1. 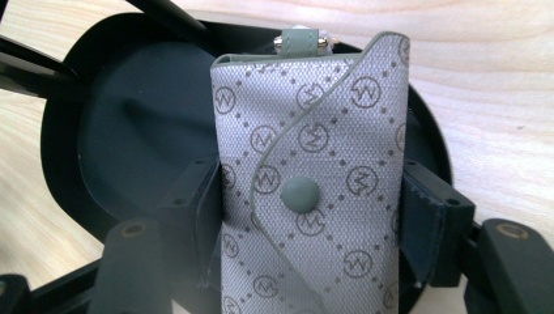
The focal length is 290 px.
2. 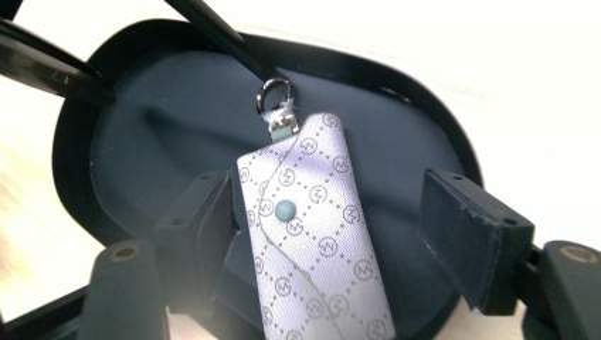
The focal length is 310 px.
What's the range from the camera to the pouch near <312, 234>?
The camera is 14.2 centimetres from the pouch near <312, 234>.
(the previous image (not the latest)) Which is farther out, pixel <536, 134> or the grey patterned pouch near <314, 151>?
Pixel <536, 134> is further.
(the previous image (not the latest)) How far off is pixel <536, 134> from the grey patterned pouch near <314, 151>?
Around 11.1 centimetres, point to point.
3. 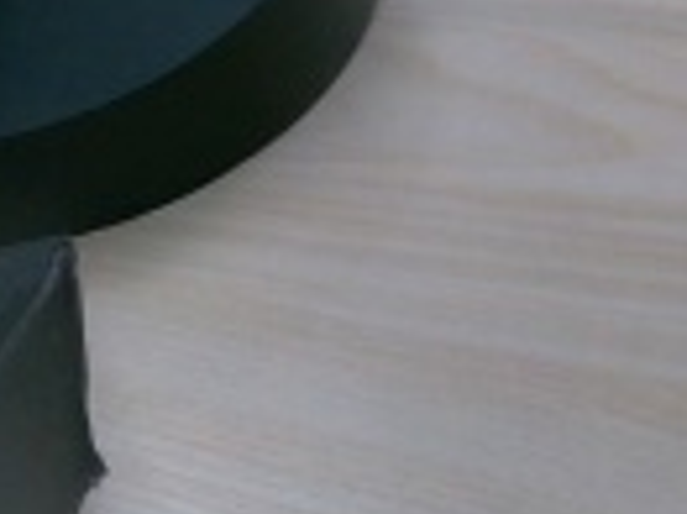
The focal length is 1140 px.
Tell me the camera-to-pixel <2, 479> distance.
About 8.3 centimetres from the camera.
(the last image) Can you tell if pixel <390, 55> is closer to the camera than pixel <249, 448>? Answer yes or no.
No
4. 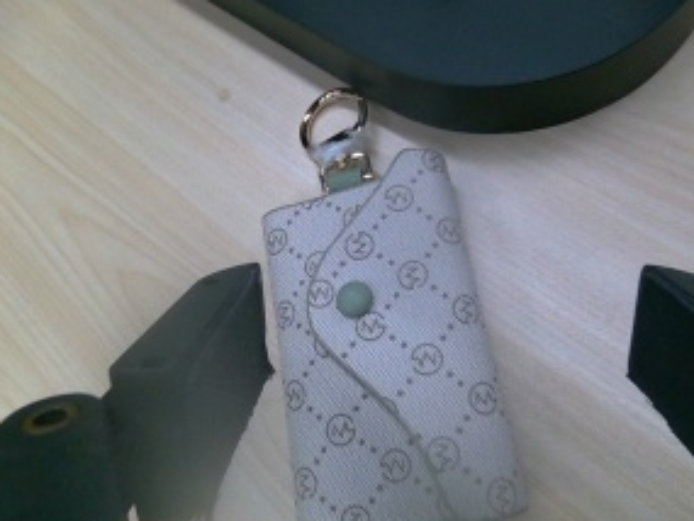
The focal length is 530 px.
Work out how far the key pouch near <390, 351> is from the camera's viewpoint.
Around 14.3 centimetres.
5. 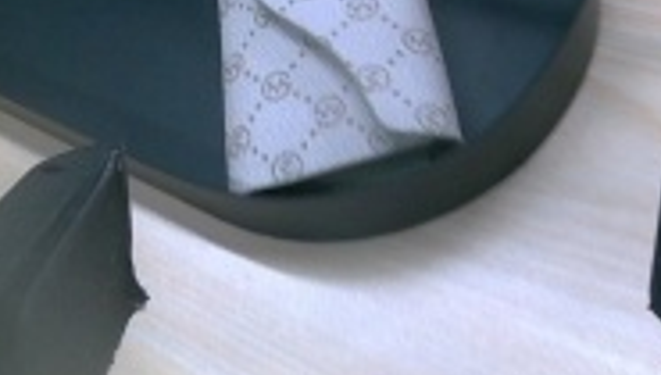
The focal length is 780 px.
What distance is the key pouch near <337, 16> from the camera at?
Somewhere near 20.8 centimetres.
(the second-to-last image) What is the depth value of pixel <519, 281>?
Roughly 16.6 centimetres.
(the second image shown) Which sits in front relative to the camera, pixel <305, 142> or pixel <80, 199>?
The closer one is pixel <305, 142>.
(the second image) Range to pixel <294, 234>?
I'd say 14.5 centimetres.
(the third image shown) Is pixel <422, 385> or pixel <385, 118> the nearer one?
Looks like pixel <422, 385>.
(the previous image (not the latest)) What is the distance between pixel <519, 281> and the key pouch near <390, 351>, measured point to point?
I'd say 5.2 centimetres.
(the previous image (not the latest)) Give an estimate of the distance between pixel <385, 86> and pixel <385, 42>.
approx 3.3 centimetres
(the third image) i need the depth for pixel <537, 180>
Approximately 21.7 centimetres.
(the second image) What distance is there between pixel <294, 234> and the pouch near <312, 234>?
It's about 0.9 centimetres.
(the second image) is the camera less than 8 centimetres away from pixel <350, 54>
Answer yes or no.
No
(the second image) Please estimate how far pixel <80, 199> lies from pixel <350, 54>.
Close to 22.0 centimetres.
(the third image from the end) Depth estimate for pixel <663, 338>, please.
Somewhere near 18.9 centimetres.
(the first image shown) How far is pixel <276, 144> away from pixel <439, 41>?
That's roughly 11.8 centimetres.
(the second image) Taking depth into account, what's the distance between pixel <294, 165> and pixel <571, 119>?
About 12.8 centimetres, straight-line.
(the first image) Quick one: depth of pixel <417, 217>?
Roughly 7.6 centimetres.
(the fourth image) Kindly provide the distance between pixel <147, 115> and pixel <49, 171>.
I'd say 5.0 centimetres.
